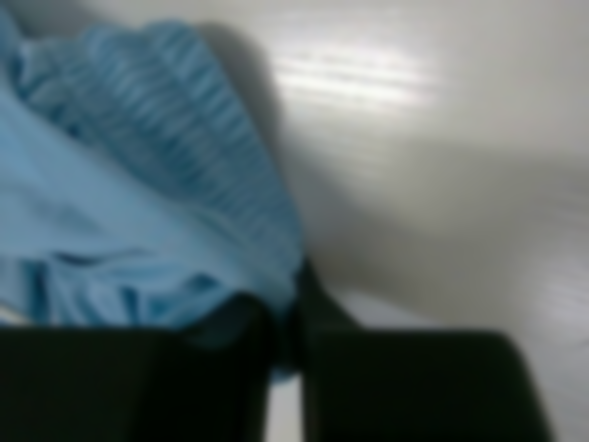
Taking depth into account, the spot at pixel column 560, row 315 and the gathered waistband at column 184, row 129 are 14.0 cm apart.
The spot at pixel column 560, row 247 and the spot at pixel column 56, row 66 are 18.0 cm apart.
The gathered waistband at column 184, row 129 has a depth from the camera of 13.0 cm.
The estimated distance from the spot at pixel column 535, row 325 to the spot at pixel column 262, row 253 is 9.4 cm.
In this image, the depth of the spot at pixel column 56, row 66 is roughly 13.0 cm.
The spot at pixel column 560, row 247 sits 10.7 cm from the camera.
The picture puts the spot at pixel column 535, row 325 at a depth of 11.8 cm.
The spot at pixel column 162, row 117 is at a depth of 12.8 cm.
